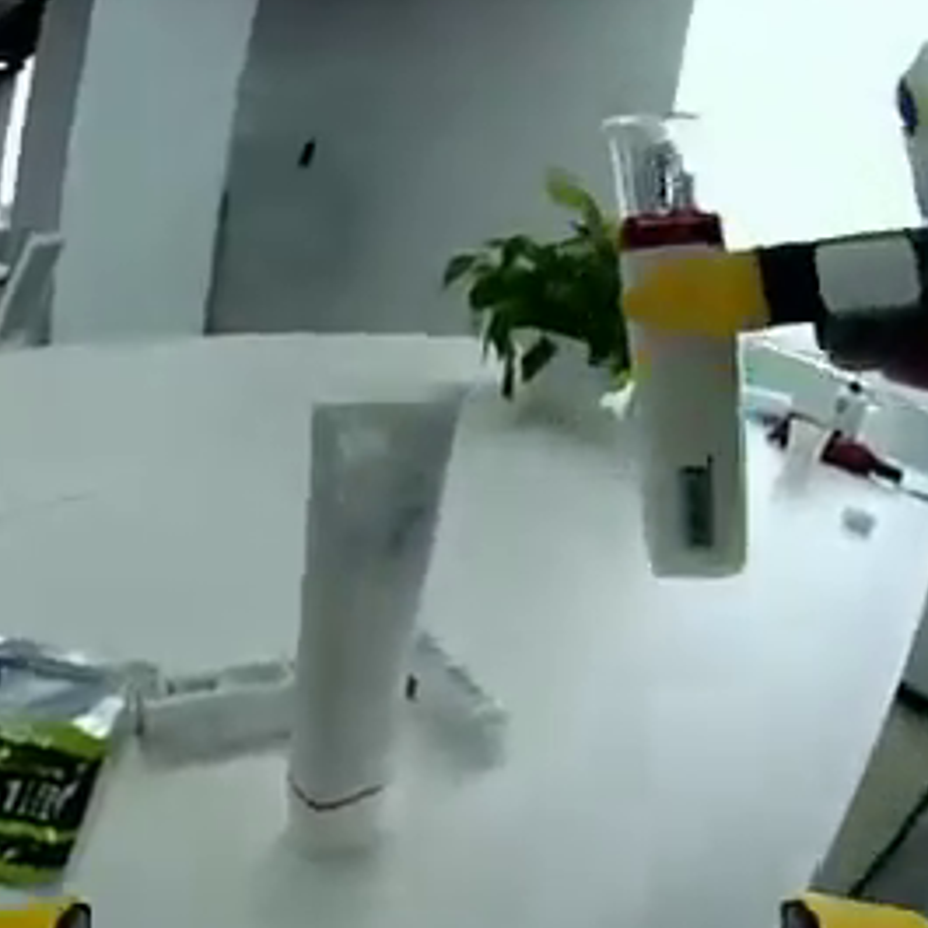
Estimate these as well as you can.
Query: Turn this picture upside down. Is the white tube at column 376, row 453 then on the left or right of the bottle at column 681, row 372?
Result: Right
Query: To make the white tube bump the bottle at column 681, row 372 by a sideways shove, should the shove go leftward or rightward, as the camera sees it?
Result: Rightward
